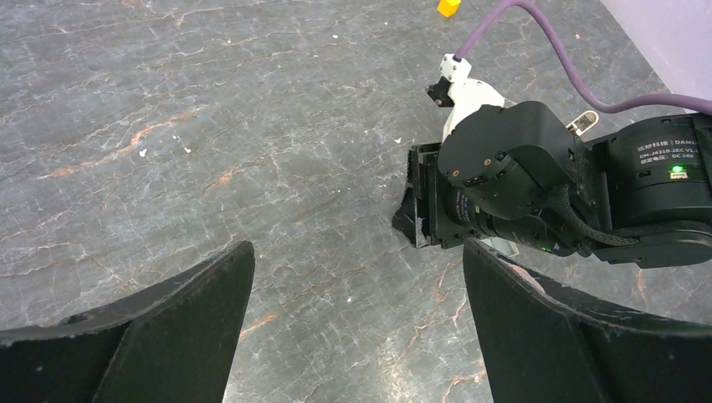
Camera distance of pixel (316, 111)? 0.491m
Camera distance of pixel (197, 346)? 0.097m
Camera distance of pixel (590, 86)? 0.648m
Camera distance of pixel (454, 354)? 0.394m
Camera distance of pixel (99, 139)? 0.408m
Camera distance of pixel (564, 342)? 0.075m
Distance of pixel (352, 327) from camera < 0.2m? No
